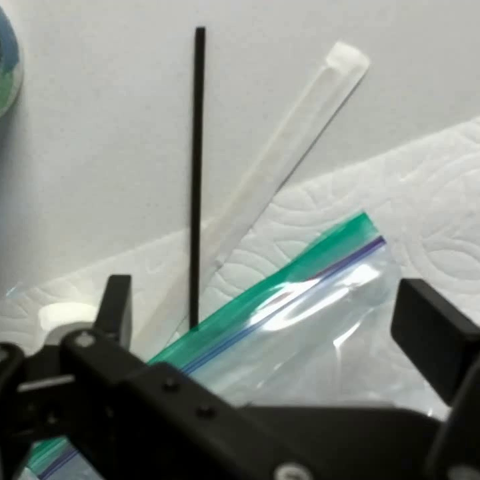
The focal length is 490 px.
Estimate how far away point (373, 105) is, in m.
0.184
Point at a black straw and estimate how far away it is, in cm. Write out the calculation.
Location: (201, 29)
Edge pixels: (193, 327), (200, 27)
Span in pixels = √((200 − 193)² + (327 − 27)²) = 300 px
Real span ≈ 12.1 cm
Distance = focal length × real span ÷ span in pixels = 490 × 12.1 ÷ 300 = 19.8 cm
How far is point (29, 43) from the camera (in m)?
0.190
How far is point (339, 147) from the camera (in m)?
0.189
